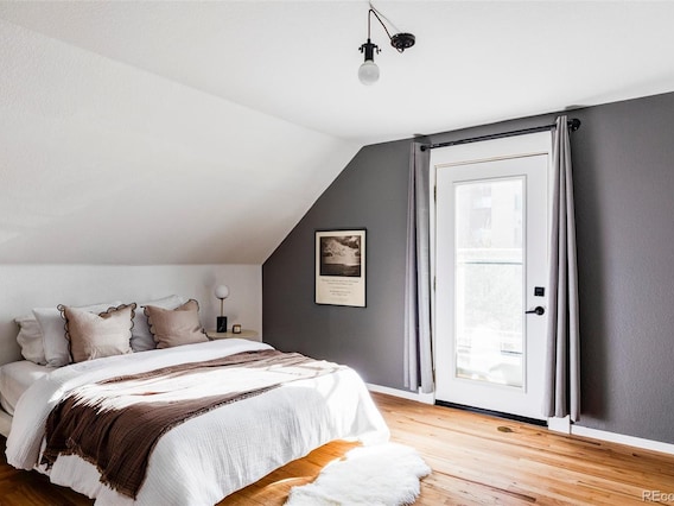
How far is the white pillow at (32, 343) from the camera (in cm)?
354.7
